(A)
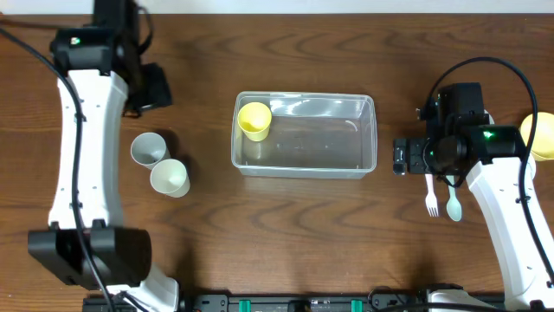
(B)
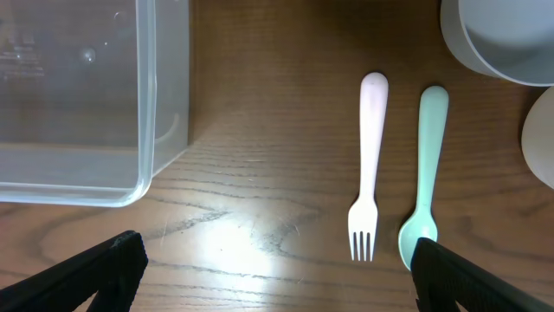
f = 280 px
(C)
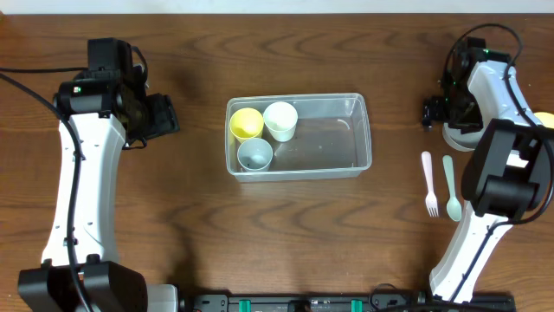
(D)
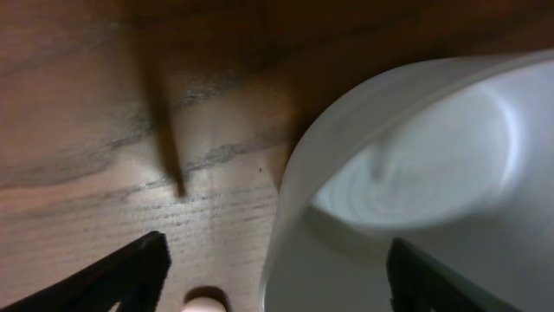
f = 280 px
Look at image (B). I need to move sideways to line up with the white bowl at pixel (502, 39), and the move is seven inches right.
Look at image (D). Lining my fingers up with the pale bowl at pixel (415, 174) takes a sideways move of two inches right.
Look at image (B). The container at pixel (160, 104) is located eight inches from the end effector's fingertips.
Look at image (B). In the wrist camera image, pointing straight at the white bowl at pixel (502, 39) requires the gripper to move up.
